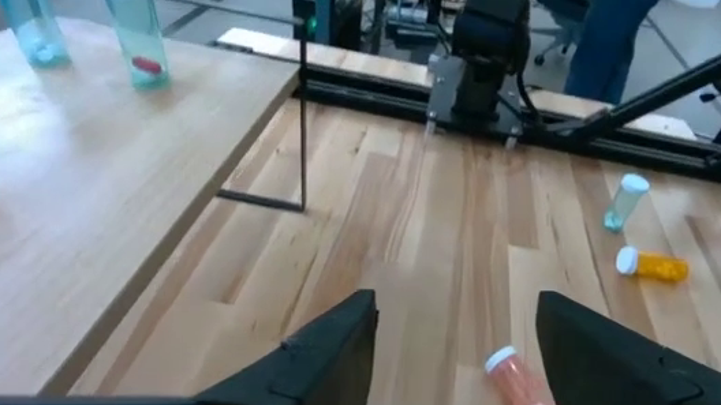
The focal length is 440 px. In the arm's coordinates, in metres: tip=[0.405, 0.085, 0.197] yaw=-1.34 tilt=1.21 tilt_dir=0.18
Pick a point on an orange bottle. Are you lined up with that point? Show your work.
Orange bottle: at (520, 383)
Where the gripper would land if it went straight down: below the picture
Offset right in the picture ≈ 0.091 m
Offset up in the picture ≈ 0.107 m
Picture right, in the arm's axes = (cos(yaw), sin(yaw)) = (cos(-1.34), sin(-1.34)) = (0.229, -0.973)
Picture up, in the arm's axes = (-sin(yaw), cos(yaw)) = (0.973, 0.229)
Move = offset right × picture right + offset up × picture up = 0.091 × (0.229, -0.973) + 0.107 × (0.973, 0.229) = (0.125, -0.064) m
Target = tip + move = (0.405, 0.085) + (0.125, -0.064) = (0.530, 0.021) m
Length of the move = √(0.125² + (-0.064)²) = 0.140 m
Lined up (within 0.02 m)? 0.140 ≥ 0.02, so no
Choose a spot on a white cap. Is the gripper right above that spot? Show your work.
White cap: at (508, 349)
Where the gripper would land if it went straight down: below the picture
Offset right in the picture ≈ 0.076 m
Offset up in the picture ≈ 0.119 m
Picture right, in the arm's axes = (cos(yaw), sin(yaw)) = (cos(-1.34), sin(-1.34)) = (0.229, -0.973)
Picture up, in the arm's axes = (-sin(yaw), cos(yaw)) = (0.973, 0.229)
Move = offset right × picture right + offset up × picture up = 0.076 × (0.229, -0.973) + 0.119 × (0.973, 0.229) = (0.133, -0.047) m
Target = tip + move = (0.405, 0.085) + (0.133, -0.047) = (0.538, 0.038) m
Length of the move = √(0.133² + (-0.047)²) = 0.141 m
Lined up (within 0.02 m)? 0.141 ≥ 0.02, so no
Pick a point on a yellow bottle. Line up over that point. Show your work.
Yellow bottle: at (638, 263)
Where the gripper would land if it went straight down: below the picture
Offset right in the picture ≈ 0.222 m
Offset up in the picture ≈ 0.233 m
Picture right, in the arm's axes = (cos(yaw), sin(yaw)) = (cos(-1.34), sin(-1.34)) = (0.229, -0.973)
Picture up, in the arm's axes = (-sin(yaw), cos(yaw)) = (0.973, 0.229)
Move = offset right × picture right + offset up × picture up = 0.222 × (0.229, -0.973) + 0.233 × (0.973, 0.229) = (0.278, -0.163) m
Target = tip + move = (0.405, 0.085) + (0.278, -0.163) = (0.683, -0.078) m
Length of the move = √(0.278² + (-0.163)²) = 0.322 m
Lined up before moving (within 0.02 m)? 0.322 ≥ 0.02, so no
